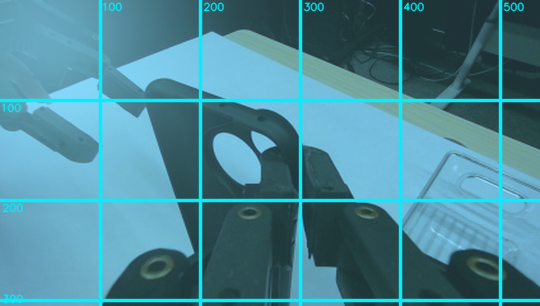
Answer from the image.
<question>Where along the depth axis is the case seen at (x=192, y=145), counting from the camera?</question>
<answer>From where the picture was taken, the case seen at (x=192, y=145) is about 11.2 cm away.</answer>
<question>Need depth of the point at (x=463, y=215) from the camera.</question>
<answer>From where the picture was taken, the point at (x=463, y=215) is about 29.7 cm away.</answer>
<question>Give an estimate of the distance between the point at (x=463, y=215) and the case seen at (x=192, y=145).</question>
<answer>As the crow flies, the point at (x=463, y=215) to the case seen at (x=192, y=145) is 31.2 cm.</answer>
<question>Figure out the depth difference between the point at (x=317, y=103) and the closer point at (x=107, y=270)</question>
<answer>Relative to the camera, the point at (x=317, y=103) is deeper than the point at (x=107, y=270) by 17.8 cm.</answer>
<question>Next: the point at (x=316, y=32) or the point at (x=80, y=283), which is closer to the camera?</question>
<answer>Depth-wise, of the point at (x=316, y=32) and the point at (x=80, y=283), the nearer is the point at (x=80, y=283).</answer>
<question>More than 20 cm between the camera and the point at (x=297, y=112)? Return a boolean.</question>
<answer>True</answer>
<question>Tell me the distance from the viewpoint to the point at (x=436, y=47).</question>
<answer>The camera is separated from the point at (x=436, y=47) by 180.0 cm.</answer>
